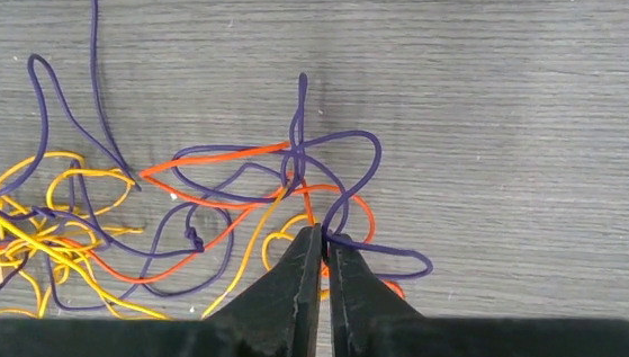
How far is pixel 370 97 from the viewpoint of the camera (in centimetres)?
20.7

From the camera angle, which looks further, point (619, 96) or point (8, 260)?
point (8, 260)

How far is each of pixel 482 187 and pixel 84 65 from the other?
0.187 metres

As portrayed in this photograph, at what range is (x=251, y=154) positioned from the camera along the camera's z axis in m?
0.221

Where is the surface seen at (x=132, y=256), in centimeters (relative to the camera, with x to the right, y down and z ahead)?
(-9.2, 4.0, 25.0)

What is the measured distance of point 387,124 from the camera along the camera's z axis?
0.208m

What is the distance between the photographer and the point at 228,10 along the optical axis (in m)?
0.208

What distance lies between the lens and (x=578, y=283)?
0.693 feet

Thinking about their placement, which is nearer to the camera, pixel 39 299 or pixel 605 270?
pixel 605 270

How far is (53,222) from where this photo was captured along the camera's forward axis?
25.2 centimetres

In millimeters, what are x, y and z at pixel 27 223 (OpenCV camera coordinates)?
(-147, 23, 254)

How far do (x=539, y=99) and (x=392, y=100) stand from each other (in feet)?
0.196

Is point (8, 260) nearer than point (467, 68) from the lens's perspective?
No

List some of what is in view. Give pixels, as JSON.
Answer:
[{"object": "purple cable", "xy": [93, 50]}]

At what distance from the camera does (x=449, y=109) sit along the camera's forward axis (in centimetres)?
20.2

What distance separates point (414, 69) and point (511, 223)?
0.261ft

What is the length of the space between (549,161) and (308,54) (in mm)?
111

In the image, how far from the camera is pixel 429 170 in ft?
0.690
